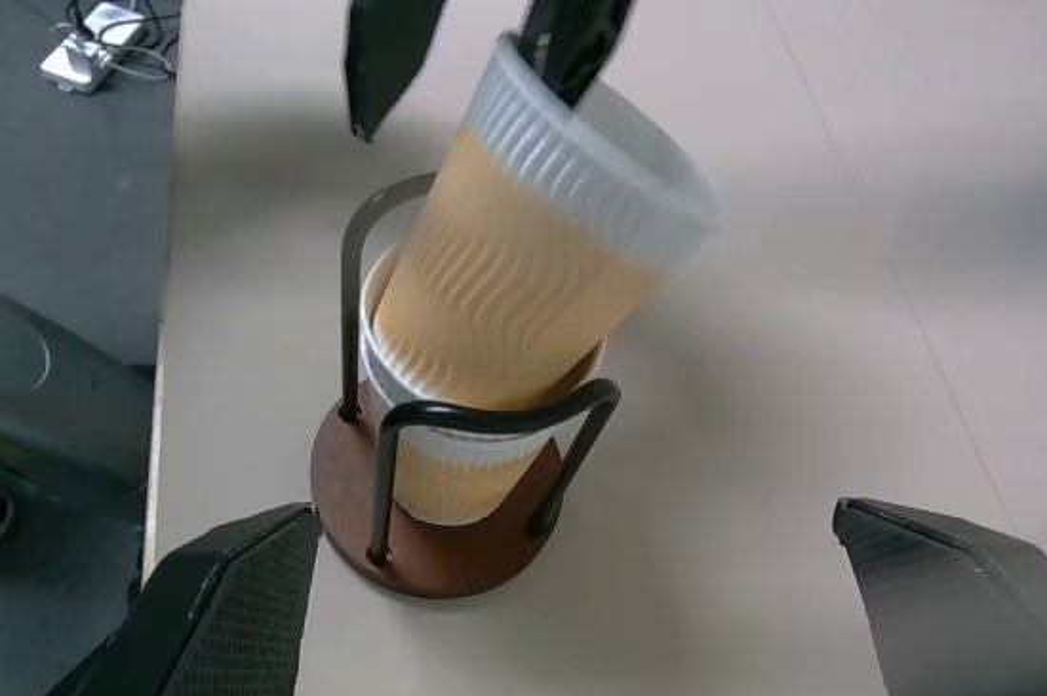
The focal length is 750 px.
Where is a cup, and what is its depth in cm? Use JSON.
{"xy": [562, 210], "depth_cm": 15.5}
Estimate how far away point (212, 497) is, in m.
0.288
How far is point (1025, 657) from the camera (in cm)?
6.7
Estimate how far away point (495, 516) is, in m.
0.299
